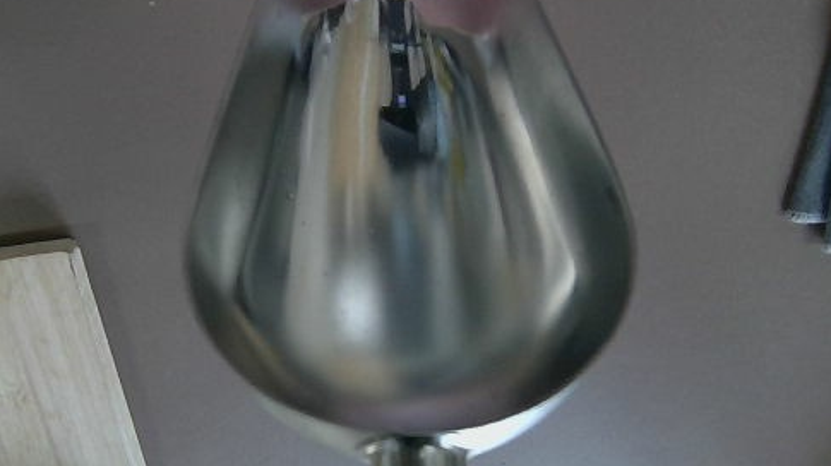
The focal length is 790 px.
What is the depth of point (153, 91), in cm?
34.9
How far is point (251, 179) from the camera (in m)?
0.158
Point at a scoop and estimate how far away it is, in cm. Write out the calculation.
Location: (410, 247)
Opposite edges: (187, 258), (570, 380)
Size in the image = sqrt((570 - 187)**2 + (380 - 258)**2) = 402 px
Physical size ~ 7.9 cm
Depth = focal length * physical size / size in the image = 790 * 7.9 / 402 = 15.5 cm
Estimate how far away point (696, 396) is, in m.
0.465
